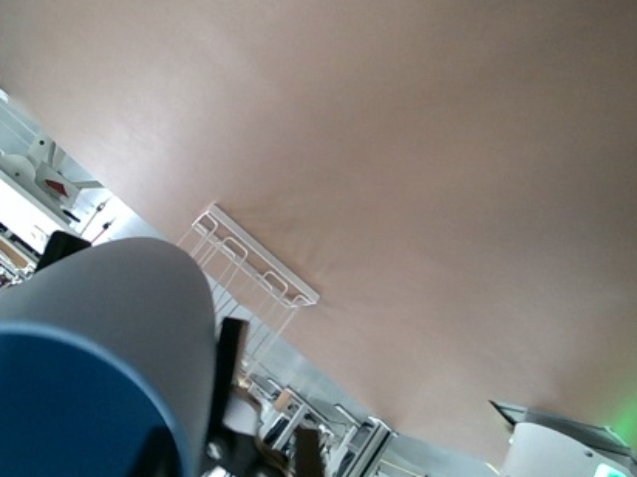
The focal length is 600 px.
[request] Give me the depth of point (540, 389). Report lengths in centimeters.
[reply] About 75.4 centimeters.
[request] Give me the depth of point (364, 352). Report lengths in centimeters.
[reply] About 108.8 centimeters.
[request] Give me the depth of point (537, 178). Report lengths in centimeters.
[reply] About 45.3 centimeters.
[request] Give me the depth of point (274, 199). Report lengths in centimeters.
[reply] About 78.3 centimeters.
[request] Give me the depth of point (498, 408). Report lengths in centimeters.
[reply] About 89.6 centimeters.
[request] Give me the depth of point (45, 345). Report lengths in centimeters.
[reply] About 19.7 centimeters.
